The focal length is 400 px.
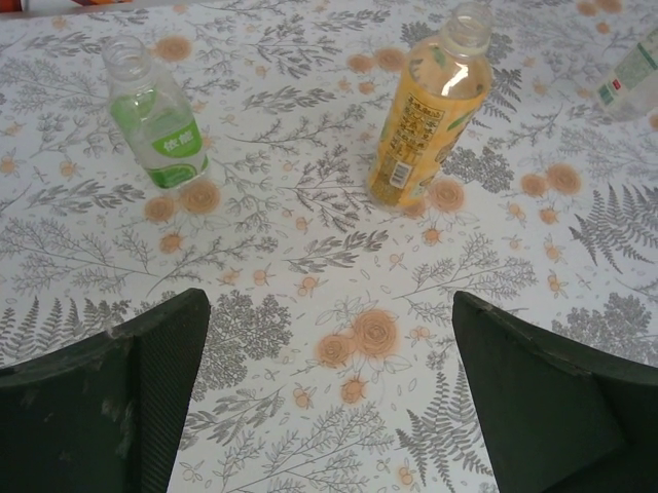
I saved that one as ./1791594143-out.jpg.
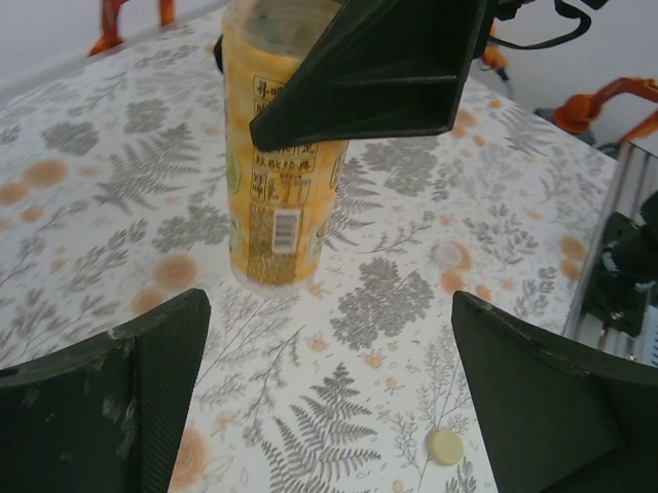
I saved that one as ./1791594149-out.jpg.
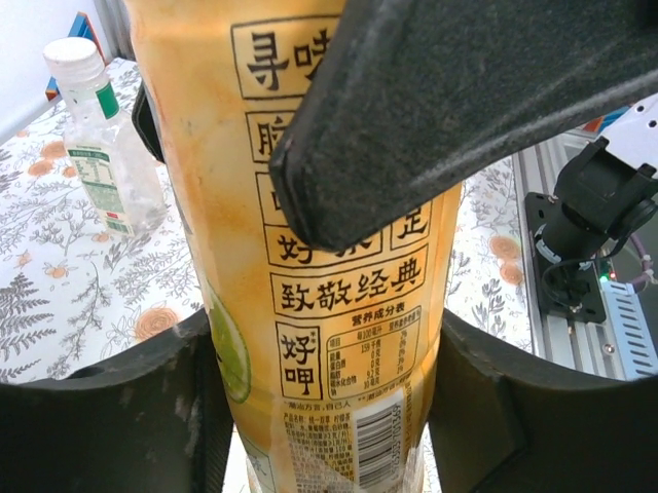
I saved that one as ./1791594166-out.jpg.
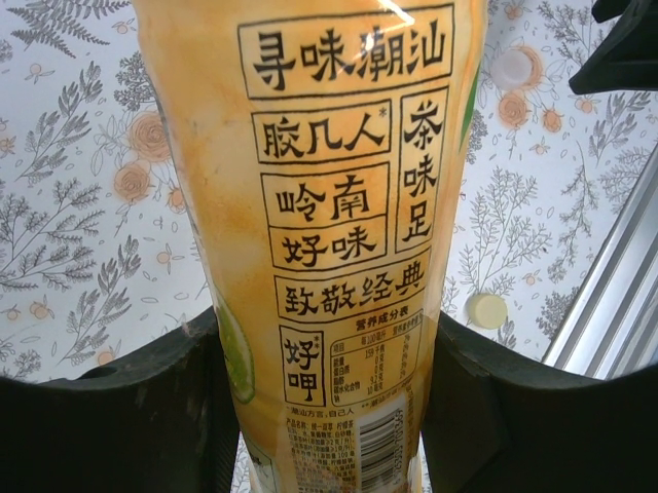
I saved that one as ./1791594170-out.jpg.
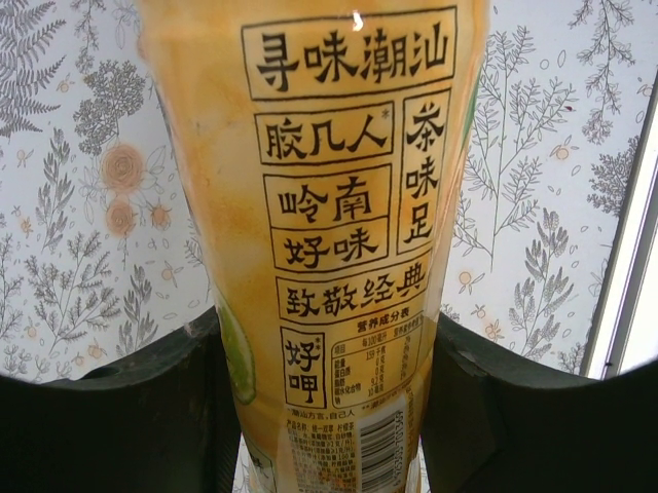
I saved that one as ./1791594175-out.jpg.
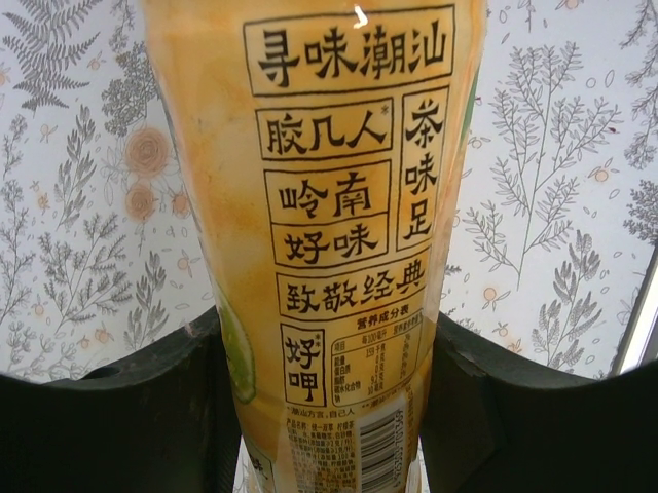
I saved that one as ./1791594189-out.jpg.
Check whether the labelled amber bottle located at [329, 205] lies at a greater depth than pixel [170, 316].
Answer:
No
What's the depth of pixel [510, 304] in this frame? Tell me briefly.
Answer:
About 27.9 cm.
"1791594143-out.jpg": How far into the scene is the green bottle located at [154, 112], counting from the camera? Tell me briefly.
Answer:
30.2 cm, roughly.
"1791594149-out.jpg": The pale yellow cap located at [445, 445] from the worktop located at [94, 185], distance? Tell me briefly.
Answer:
Straight line: 45.6 cm.
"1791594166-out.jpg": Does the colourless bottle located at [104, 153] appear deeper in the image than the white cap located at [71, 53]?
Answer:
Yes
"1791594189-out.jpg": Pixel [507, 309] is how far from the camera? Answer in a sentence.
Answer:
I'd say 28.0 cm.
